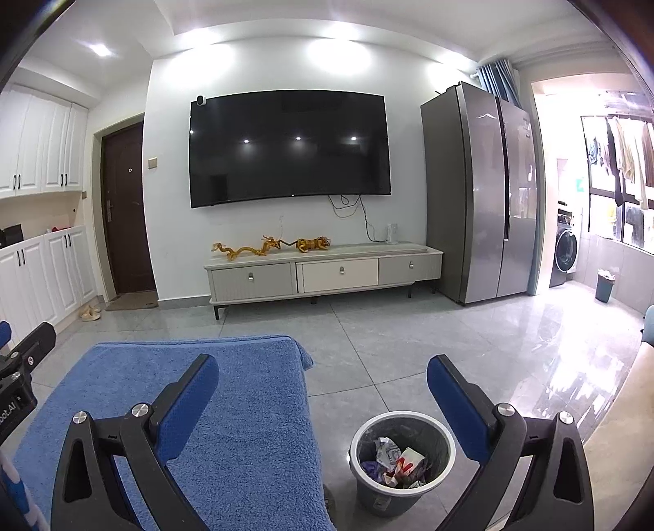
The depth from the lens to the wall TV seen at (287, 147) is 165.5 cm.
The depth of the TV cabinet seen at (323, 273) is 178.9 cm.
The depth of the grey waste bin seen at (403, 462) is 50.6 cm.
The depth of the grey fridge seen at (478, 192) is 145.8 cm.
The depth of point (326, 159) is 173.7 cm.
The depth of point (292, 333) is 153.9 cm.
